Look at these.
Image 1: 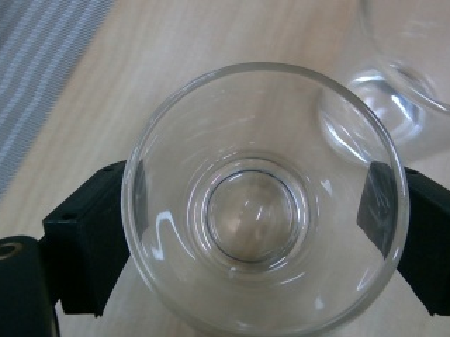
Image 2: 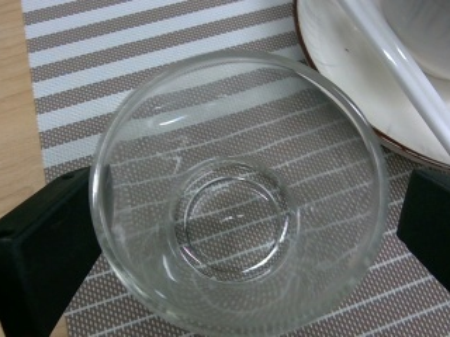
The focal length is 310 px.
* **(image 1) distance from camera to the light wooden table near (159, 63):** 19.6 cm
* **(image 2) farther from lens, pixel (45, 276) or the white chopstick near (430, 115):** The white chopstick near (430, 115)
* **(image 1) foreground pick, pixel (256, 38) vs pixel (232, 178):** Pixel (232, 178)
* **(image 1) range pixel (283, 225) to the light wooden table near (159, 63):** 13.1 cm
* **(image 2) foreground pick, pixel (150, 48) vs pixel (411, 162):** Pixel (411, 162)
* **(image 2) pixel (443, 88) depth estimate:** 16.4 cm
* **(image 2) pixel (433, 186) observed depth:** 7.9 cm
